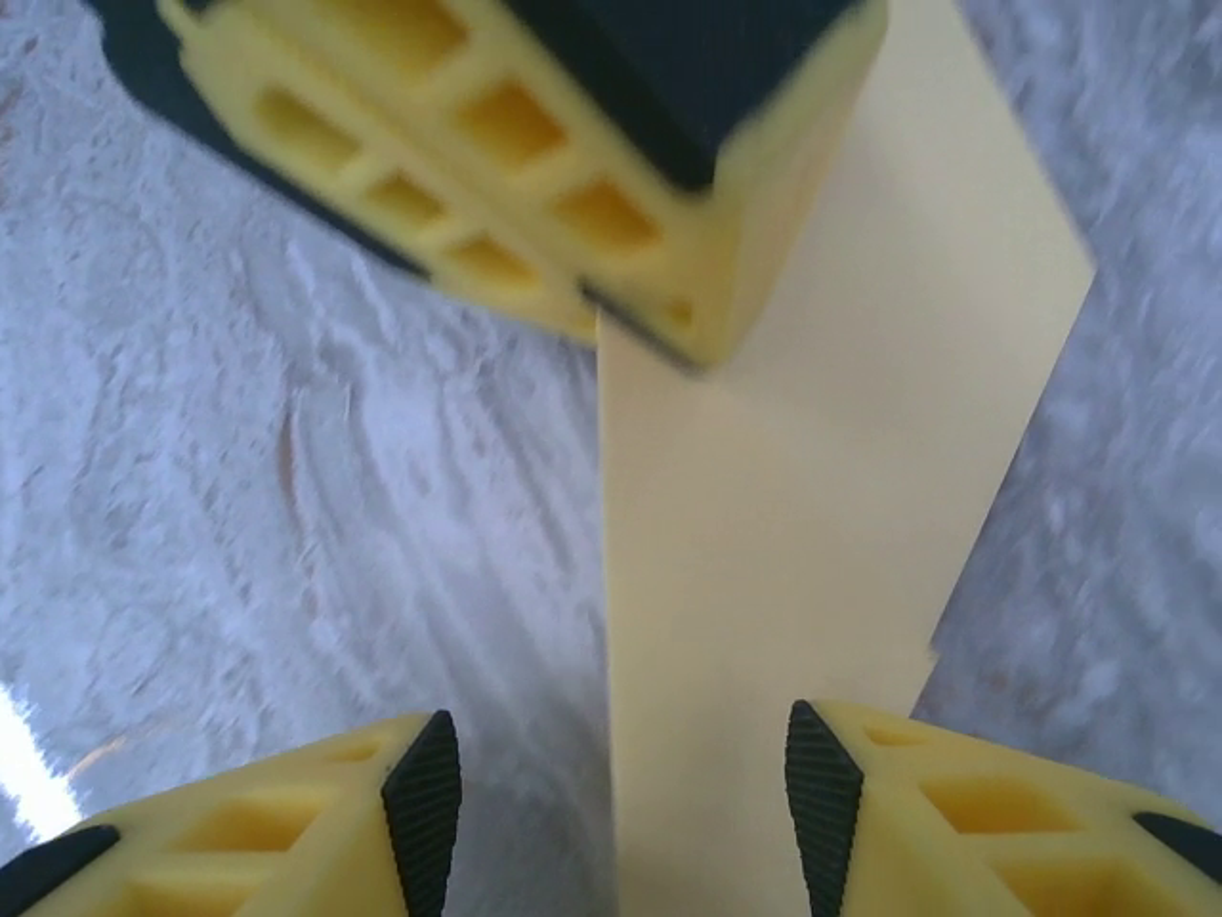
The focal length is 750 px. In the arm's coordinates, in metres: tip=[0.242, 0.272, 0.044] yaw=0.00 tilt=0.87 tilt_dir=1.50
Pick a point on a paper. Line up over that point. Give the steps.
Paper: pixel (799, 491)
Spot straight below the gripper: (606, 753)
Error right in the picture ≈ 0.036 m
Error up in the picture ≈ 0.044 m
Picture right, in the arm's axes = (cos(yaw), sin(yaw)) = (cos(0.00), sin(0.00)) = (1.000, 0.000)
Picture up, in the arm's axes = (-sin(yaw), cos(yaw)) = (0.000, 1.000)
Move = error right × picture right + error up × picture up = 0.036 × (1.000, 0.000) + 0.044 × (0.000, 1.000) = (0.036, 0.044) m
Target = tip + move = (0.242, 0.272) + (0.036, 0.044) = (0.278, 0.316) m
Distance to move = √(0.036² + 0.044²) = 0.057 m
Already lined up (within 0.02 m)? 0.057 ≥ 0.02, so no
